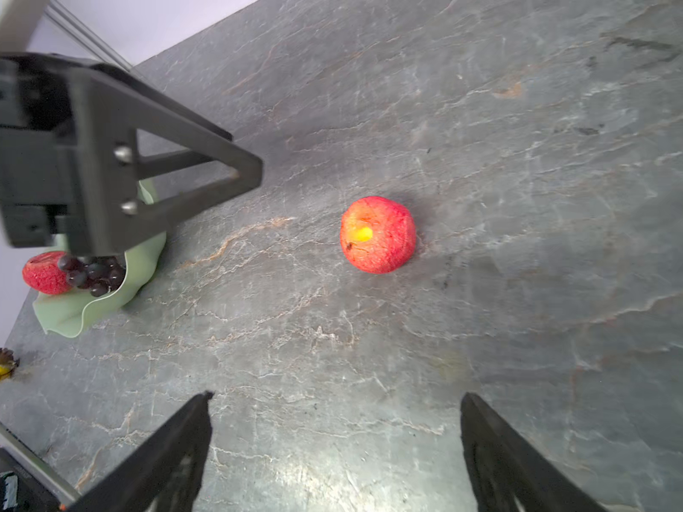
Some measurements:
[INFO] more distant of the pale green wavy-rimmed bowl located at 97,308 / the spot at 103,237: The pale green wavy-rimmed bowl located at 97,308
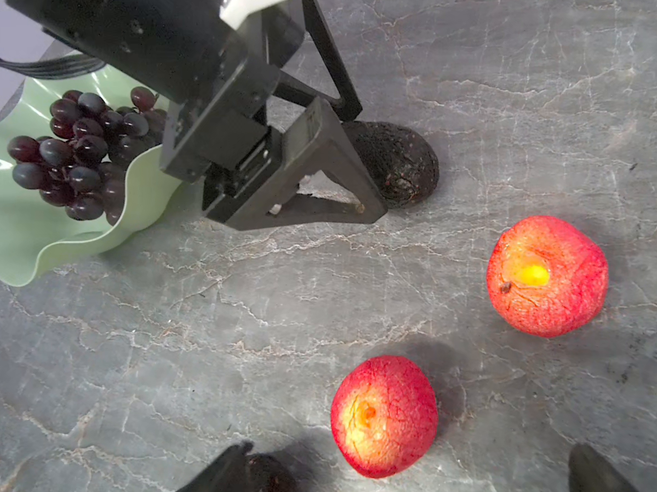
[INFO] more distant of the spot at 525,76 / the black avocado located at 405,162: The spot at 525,76
